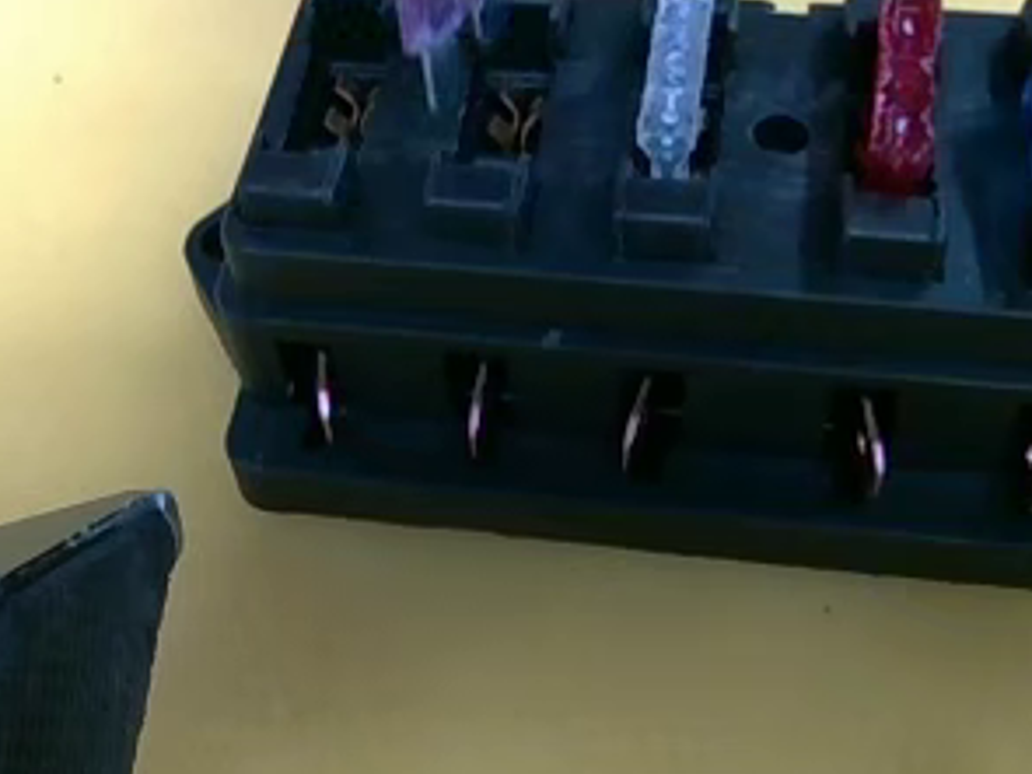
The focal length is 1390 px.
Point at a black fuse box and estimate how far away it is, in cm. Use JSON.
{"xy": [495, 327], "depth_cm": 11.3}
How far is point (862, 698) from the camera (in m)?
0.118
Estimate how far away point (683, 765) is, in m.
0.115
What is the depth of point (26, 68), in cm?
16.5
